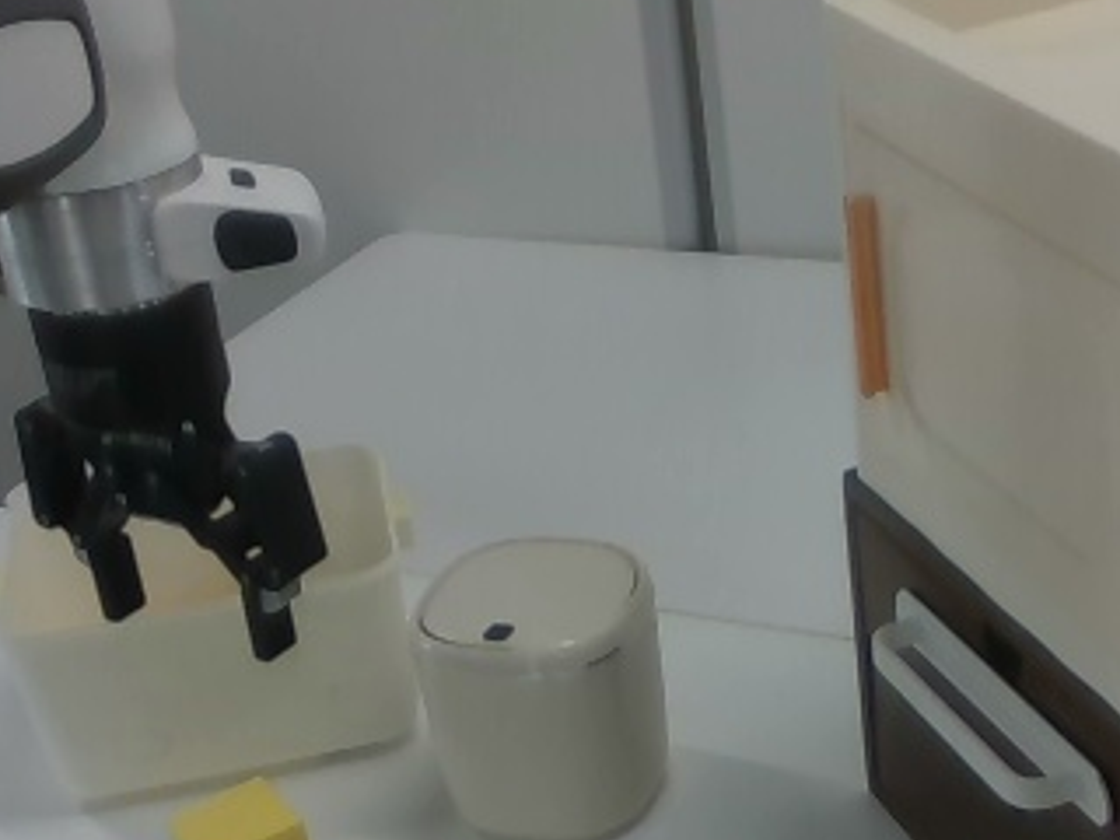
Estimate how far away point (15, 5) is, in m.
0.73
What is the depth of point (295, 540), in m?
0.91
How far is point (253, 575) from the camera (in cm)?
90.2
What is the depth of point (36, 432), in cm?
93.3
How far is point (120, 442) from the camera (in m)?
0.91
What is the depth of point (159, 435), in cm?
89.1
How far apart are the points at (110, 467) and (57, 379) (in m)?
0.05
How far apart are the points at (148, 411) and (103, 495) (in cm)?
7.0
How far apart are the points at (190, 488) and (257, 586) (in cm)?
4.9
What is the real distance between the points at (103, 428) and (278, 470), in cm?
7.2
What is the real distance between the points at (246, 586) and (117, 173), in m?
0.18
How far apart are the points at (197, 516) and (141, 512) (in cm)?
4.1
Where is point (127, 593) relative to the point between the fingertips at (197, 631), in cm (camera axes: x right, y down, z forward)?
-3.6, -1.9, 1.8
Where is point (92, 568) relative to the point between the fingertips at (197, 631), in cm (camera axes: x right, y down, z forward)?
-4.8, -2.9, 0.1
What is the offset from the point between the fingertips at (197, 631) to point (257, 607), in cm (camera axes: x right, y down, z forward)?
3.5, -0.9, -4.5
